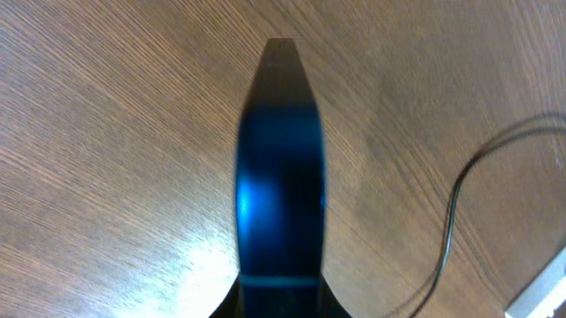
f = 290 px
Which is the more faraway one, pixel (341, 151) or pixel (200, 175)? pixel (341, 151)
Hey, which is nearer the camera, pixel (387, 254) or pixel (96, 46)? pixel (96, 46)
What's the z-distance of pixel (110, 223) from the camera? 8.1 inches
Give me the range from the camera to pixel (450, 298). 15.2 inches
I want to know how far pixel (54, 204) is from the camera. 7.5 inches
